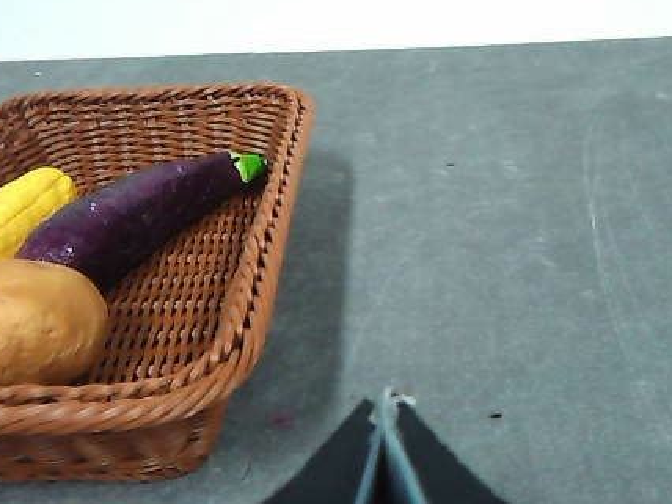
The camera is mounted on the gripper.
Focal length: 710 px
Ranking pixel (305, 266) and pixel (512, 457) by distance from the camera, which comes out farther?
pixel (305, 266)
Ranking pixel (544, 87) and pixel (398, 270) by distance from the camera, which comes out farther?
pixel (544, 87)
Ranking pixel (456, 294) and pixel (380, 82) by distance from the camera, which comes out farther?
pixel (380, 82)
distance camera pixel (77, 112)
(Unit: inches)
18.0
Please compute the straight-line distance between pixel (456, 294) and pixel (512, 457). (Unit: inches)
4.3
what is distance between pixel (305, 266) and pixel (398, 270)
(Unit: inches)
2.0
